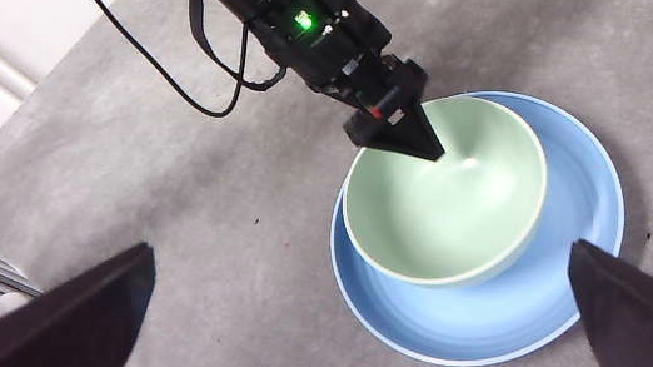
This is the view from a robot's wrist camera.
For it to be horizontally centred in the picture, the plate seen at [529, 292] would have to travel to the left.
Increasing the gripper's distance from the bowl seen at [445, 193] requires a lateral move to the left.
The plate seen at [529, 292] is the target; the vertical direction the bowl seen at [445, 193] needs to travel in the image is down.
